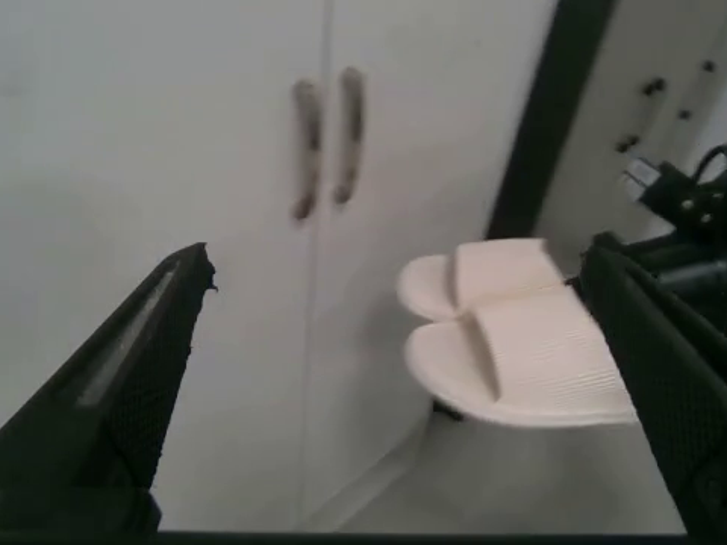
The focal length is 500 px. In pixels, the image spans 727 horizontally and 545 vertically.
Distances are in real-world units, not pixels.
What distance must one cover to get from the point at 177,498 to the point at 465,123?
0.369m

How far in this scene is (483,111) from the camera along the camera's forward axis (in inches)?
17.56

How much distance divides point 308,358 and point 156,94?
8.79 inches

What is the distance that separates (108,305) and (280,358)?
14.2 cm

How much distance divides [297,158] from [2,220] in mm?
146

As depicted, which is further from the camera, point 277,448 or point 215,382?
point 277,448

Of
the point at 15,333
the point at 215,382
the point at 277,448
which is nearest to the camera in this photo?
the point at 15,333

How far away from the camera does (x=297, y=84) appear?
261mm

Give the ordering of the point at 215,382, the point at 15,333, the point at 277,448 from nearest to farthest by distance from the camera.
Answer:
the point at 15,333
the point at 215,382
the point at 277,448

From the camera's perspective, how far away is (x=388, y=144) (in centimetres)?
34.2

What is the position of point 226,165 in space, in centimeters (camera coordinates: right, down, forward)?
(-6.9, -5.3, 24.5)

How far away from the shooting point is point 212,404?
1.034 ft

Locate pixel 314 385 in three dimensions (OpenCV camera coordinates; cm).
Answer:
(-4.0, 9.2, 39.8)

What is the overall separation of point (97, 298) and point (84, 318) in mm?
11

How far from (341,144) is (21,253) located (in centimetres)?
18.0

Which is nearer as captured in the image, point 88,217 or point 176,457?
point 88,217

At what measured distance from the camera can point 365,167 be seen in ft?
1.085

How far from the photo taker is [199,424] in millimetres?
313

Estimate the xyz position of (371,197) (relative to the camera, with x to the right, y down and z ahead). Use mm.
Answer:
(6, -53, 348)

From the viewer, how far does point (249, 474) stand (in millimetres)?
385

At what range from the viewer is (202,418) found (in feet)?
1.025

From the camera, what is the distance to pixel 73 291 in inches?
8.32
